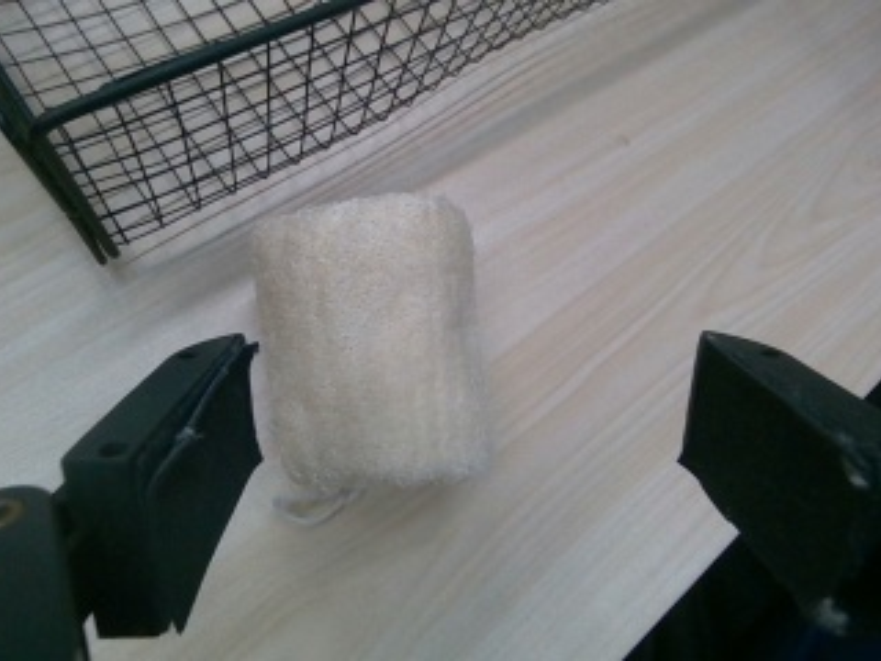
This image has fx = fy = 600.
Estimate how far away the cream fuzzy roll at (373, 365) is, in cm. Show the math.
Physical size ≈ 7.1 cm
Edge pixels: (358, 201), (384, 481)
Size in pixels = √((384 - 358)² + (481 - 201)²) = 281 px
Depth = focal length × physical size / size in pixels = 600 × 7.1 / 281 = 15.2 cm
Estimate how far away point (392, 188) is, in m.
0.23
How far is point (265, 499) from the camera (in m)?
0.19
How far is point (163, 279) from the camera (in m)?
0.20
